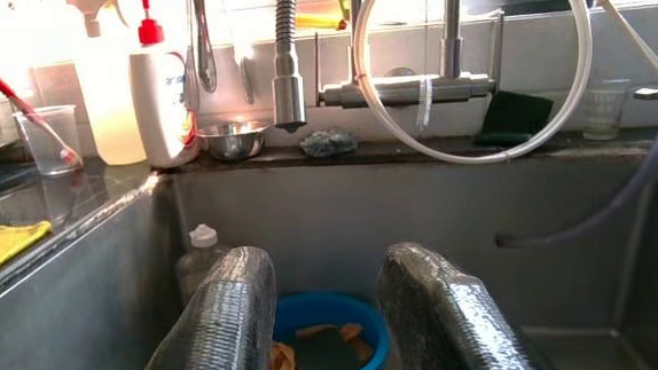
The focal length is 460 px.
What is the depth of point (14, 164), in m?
0.612
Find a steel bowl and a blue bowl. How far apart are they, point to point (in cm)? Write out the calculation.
Steel bowl: at (230, 142), depth ≈ 52.8 cm
Blue bowl: at (320, 308), depth ≈ 56.1 cm
Offset across the image ≈ 22.4 cm
Depth offset = 56.1 - 52.8 = 3.3 cm
Distance = sqrt(offset across the image^2 + depth offset^2) = sqrt(22.4^2 + 3.3^2) = 22.6 cm
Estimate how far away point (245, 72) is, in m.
0.551
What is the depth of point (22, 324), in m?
0.314
